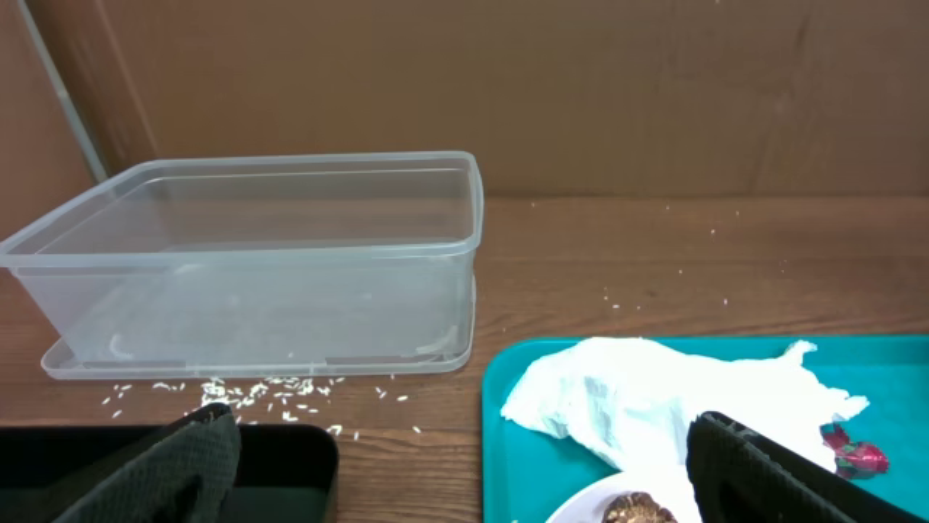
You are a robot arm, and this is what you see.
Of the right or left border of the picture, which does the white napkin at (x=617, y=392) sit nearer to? right
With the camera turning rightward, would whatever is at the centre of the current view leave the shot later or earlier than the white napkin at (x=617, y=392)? earlier
